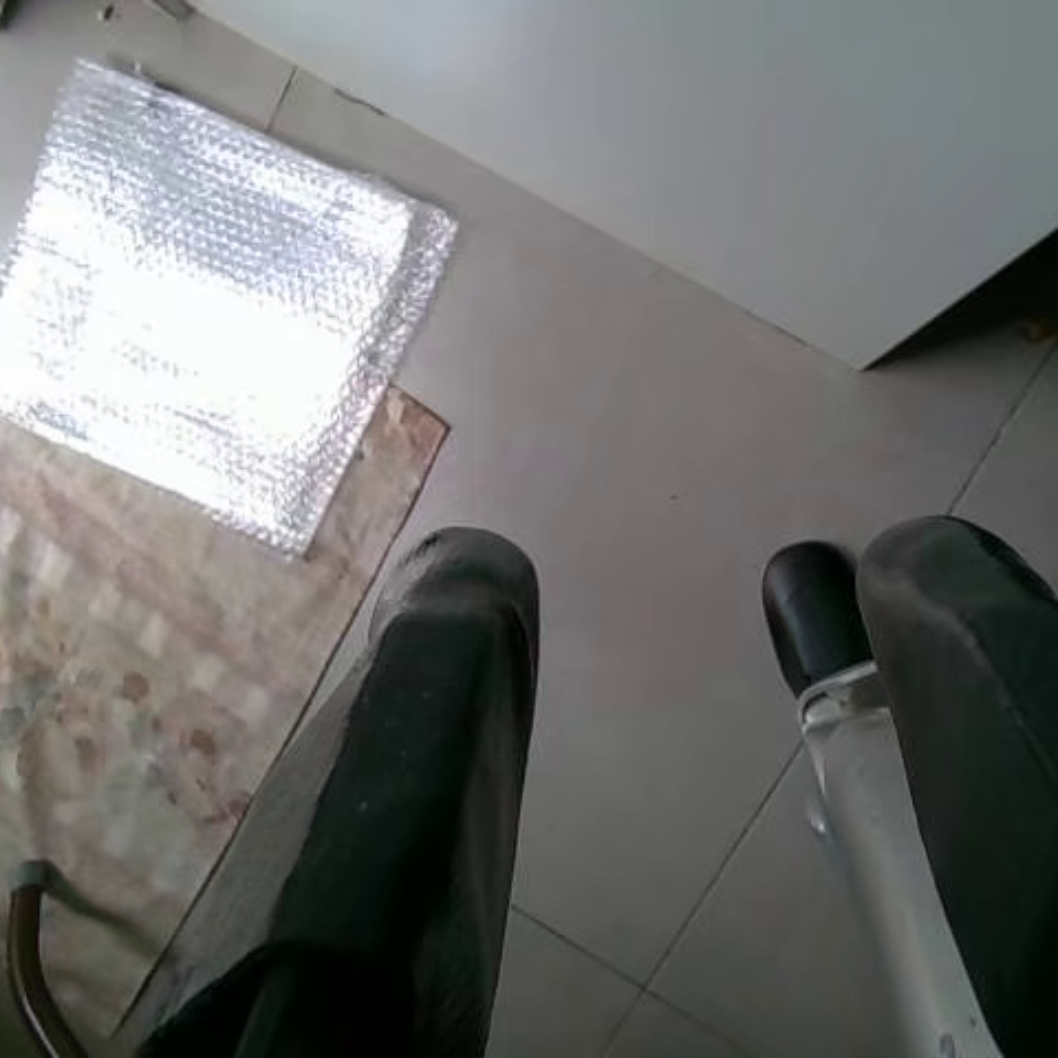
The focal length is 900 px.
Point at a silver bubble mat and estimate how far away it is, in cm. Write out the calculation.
Location: (197, 331)
Edge pixels: (122, 470), (269, 139)
Apparent size = sqrt((269 - 122)^2 + (470 - 139)^2) = 362 px
Physical size: about 28.9 cm
Depth = focal length * physical size / apparent size = 900 * 28.9 / 362 = 71.9 cm
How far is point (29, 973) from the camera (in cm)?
71.4
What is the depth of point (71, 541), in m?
0.74
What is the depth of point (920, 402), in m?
0.64
